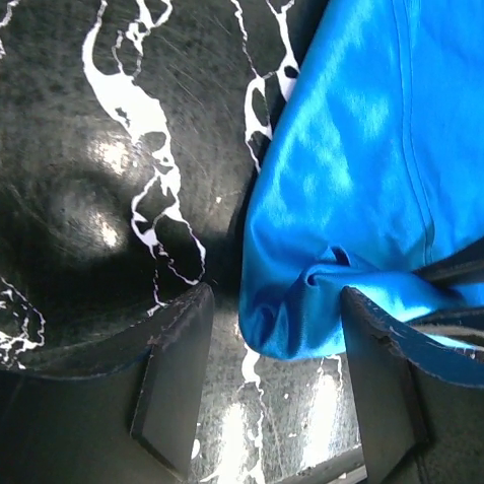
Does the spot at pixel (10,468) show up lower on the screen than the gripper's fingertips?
Yes.
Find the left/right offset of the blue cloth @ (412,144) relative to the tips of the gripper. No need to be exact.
That's 7 cm to the right.
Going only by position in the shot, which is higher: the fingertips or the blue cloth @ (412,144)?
The blue cloth @ (412,144) is higher in the shot.
